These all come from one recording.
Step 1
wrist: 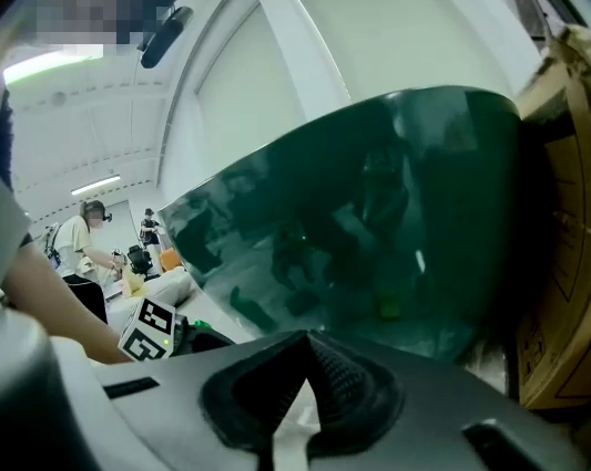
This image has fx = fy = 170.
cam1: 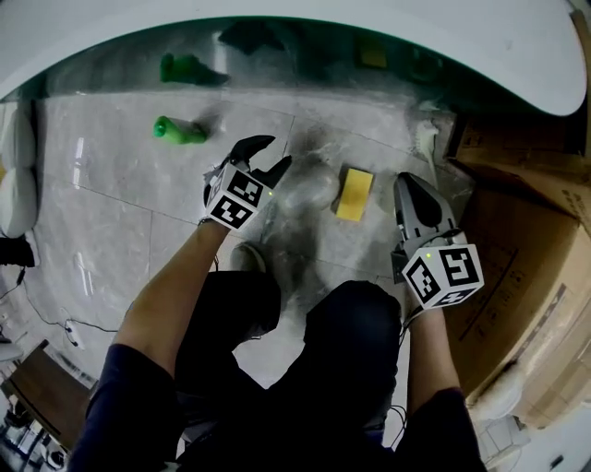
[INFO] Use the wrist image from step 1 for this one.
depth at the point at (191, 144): 1.65 m.
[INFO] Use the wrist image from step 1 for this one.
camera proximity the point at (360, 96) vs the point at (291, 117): The point at (360, 96).
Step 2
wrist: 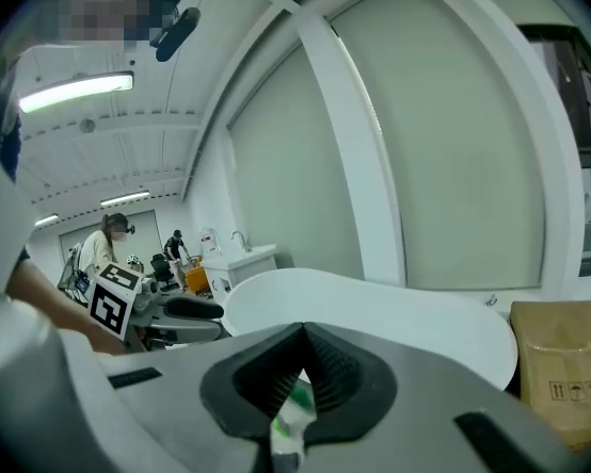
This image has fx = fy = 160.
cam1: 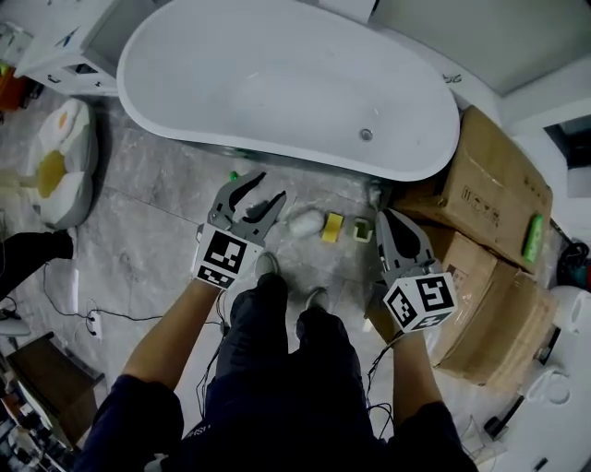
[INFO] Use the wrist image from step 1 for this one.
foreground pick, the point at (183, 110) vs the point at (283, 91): The point at (283, 91).
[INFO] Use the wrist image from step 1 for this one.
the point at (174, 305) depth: 1.15 m.
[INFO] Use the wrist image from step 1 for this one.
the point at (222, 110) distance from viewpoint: 1.33 m.
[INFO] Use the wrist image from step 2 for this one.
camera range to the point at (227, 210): 1.85 m.
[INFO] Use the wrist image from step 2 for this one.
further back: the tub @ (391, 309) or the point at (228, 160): The point at (228, 160).
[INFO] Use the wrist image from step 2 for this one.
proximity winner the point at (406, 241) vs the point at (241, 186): The point at (406, 241).
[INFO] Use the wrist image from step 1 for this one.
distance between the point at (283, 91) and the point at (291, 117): 0.20 m.
